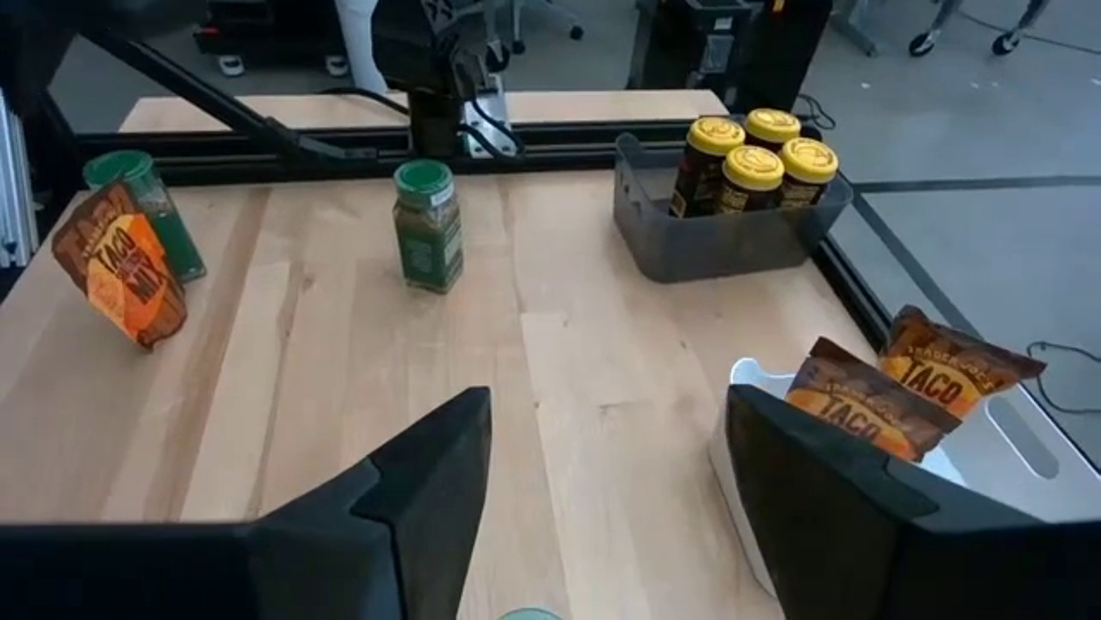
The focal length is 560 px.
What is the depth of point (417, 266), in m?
0.473
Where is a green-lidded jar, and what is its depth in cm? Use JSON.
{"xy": [124, 166], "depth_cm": 41.2}
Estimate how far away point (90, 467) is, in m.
0.364
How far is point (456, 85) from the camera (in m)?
0.528
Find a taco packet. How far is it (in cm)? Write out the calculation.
Location: (109, 250)
Opposite edges: (79, 205), (167, 337)
Span in pixels = √((167 − 79)² + (337 − 205)²) = 159 px
Real span ≈ 11.4 cm
Distance = focal length × real span ÷ span in pixels = 560 × 11.4 ÷ 159 = 40.2 cm
